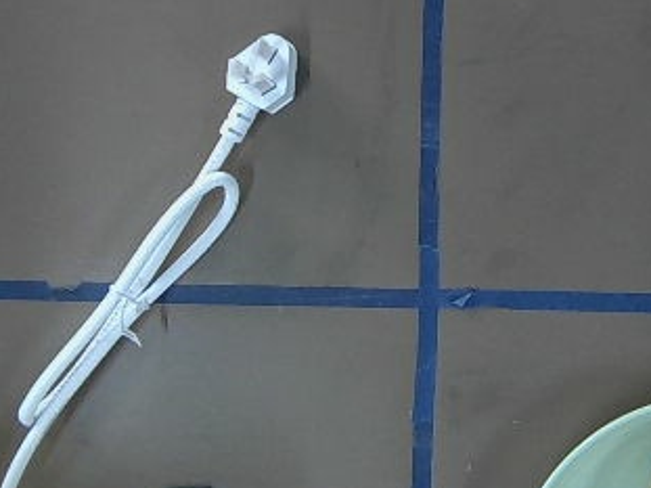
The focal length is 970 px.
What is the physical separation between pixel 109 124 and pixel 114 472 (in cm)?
17.0

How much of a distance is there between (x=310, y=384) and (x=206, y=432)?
5.6 cm

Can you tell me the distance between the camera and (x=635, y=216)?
1.532ft

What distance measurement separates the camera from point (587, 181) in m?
0.467

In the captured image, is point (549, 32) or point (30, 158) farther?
point (30, 158)

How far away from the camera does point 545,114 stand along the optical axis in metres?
0.465

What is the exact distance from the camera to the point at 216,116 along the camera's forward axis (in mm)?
480

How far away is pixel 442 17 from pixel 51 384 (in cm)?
25.5

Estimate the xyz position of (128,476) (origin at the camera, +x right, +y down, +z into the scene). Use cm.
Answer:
(-9.5, 11.3, 50.3)

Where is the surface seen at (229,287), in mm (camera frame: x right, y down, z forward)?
(-46, 21, 488)

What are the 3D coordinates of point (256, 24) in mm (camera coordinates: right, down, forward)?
(-34, -107, 473)

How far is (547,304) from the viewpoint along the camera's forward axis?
1.560ft

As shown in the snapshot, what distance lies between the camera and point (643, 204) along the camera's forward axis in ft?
1.528

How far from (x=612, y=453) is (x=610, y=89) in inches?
6.91

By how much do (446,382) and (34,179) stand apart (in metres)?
0.224

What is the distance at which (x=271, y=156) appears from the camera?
18.88 inches

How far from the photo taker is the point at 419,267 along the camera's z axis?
18.86 inches

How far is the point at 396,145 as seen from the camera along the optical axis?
0.473 metres

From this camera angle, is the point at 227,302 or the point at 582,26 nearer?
the point at 582,26

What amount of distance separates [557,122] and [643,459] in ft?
0.550
